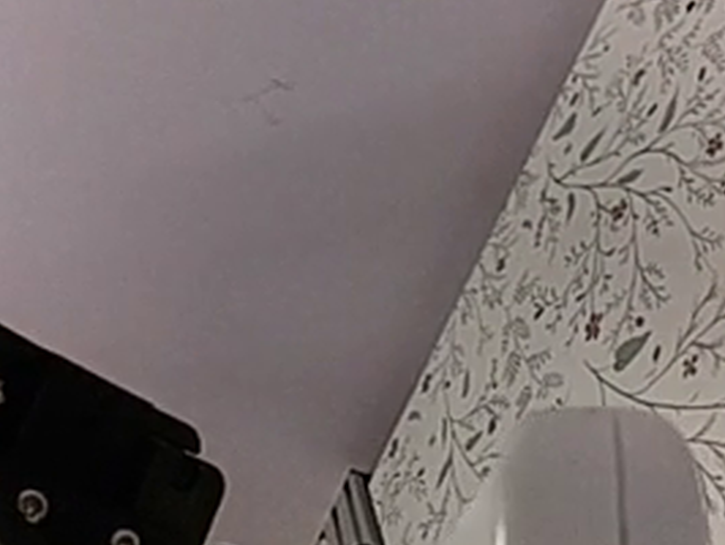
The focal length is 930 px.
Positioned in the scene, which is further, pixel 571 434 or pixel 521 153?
pixel 521 153

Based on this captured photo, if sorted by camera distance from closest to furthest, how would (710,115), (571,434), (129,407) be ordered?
(571,434) < (129,407) < (710,115)

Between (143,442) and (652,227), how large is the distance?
370mm

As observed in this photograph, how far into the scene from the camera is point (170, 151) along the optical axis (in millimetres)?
753

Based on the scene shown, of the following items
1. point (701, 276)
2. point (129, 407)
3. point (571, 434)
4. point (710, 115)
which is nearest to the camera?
point (571, 434)

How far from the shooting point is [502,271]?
69.1 centimetres

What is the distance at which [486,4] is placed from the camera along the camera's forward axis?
0.750 metres

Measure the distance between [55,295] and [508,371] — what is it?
0.395 meters

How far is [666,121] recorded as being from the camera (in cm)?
52.9

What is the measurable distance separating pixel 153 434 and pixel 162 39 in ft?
1.896

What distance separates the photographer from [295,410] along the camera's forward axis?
827 millimetres

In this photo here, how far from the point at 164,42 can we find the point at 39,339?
0.905 ft

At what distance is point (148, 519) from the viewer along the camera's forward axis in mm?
188

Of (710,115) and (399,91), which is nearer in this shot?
(710,115)

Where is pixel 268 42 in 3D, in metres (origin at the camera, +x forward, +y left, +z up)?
(0.739, 0.079, 0.184)

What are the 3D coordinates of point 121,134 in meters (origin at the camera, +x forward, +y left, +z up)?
(0.745, 0.200, 0.108)

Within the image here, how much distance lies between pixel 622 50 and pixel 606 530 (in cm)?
62.8

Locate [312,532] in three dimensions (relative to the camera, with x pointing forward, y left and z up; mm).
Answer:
(863, 52, -246)

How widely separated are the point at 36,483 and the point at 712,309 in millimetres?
335

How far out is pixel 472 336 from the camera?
700 millimetres

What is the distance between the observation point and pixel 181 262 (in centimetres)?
78.0

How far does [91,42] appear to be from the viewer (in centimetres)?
72.1

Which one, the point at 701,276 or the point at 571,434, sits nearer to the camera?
the point at 571,434
